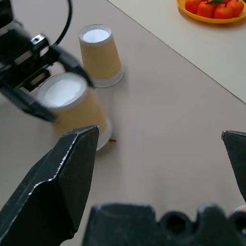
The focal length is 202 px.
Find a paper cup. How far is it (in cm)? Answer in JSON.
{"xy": [99, 55], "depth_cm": 32.0}
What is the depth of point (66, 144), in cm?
7.0
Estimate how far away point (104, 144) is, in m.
0.29
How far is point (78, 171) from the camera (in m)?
0.07
